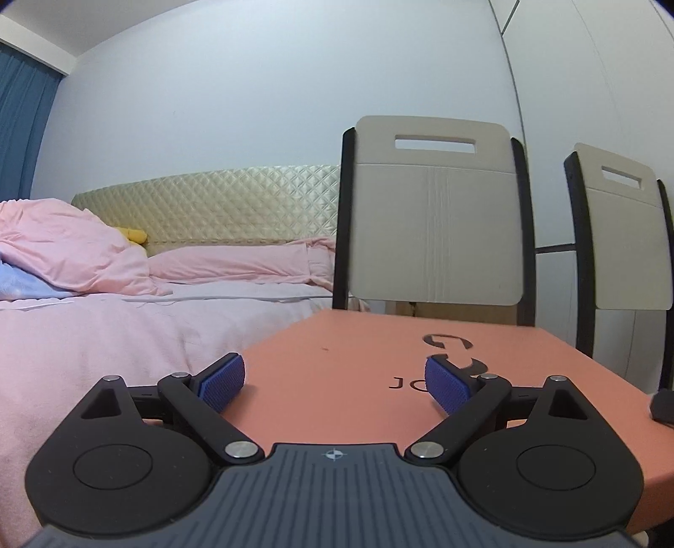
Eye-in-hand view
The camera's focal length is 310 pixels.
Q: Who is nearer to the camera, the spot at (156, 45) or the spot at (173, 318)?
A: the spot at (173, 318)
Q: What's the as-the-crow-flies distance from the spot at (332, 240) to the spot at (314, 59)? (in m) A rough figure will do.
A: 1.1 m
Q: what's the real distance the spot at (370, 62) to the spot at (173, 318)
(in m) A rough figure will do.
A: 1.6 m
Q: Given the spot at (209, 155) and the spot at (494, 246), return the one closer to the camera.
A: the spot at (494, 246)
